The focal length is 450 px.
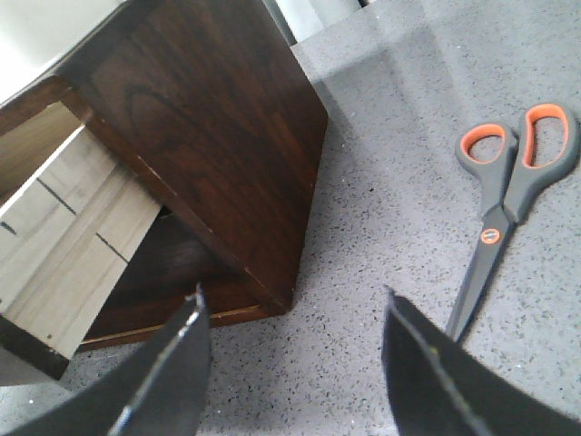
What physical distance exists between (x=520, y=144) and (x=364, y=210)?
117 millimetres

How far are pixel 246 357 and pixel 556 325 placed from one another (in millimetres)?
189

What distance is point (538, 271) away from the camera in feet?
0.80

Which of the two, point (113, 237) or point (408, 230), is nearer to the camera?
point (113, 237)

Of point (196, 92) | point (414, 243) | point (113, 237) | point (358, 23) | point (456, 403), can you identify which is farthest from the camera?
point (358, 23)

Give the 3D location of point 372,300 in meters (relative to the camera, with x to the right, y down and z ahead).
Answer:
(0.055, 0.060, 0.289)

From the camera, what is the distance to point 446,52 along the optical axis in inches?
18.30

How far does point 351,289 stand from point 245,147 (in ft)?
0.40

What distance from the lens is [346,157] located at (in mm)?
421

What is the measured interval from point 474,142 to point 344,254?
0.431 feet

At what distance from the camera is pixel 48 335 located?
178 mm

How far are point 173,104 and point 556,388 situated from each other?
236 mm

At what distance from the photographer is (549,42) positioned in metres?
0.39

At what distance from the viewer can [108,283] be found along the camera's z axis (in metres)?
0.21

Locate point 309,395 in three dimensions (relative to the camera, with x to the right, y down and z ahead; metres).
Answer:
(0.013, 0.110, 0.264)

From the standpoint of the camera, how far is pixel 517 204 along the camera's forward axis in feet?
0.89

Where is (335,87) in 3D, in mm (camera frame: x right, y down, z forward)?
(58, -144, 539)

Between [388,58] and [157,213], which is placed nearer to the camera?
[157,213]

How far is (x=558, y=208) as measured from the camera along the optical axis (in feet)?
0.87

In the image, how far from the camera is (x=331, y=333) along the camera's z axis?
28.7 cm

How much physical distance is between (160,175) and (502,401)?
0.20 meters

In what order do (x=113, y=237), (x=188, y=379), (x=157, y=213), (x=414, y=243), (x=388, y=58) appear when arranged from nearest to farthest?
(x=188, y=379) → (x=113, y=237) → (x=157, y=213) → (x=414, y=243) → (x=388, y=58)

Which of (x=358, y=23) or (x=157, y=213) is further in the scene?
(x=358, y=23)
